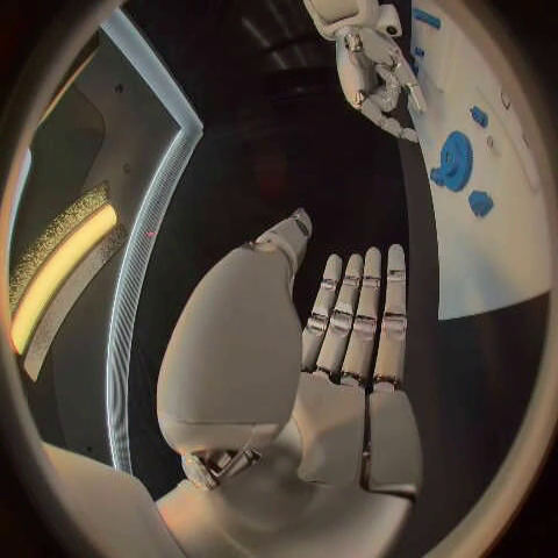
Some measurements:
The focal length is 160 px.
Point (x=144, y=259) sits 1167 mm from the camera.
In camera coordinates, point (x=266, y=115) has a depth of 1058 mm.
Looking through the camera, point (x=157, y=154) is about 1077 mm away.
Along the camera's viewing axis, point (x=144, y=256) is 1165 mm out.
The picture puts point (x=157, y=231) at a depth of 1238 mm.
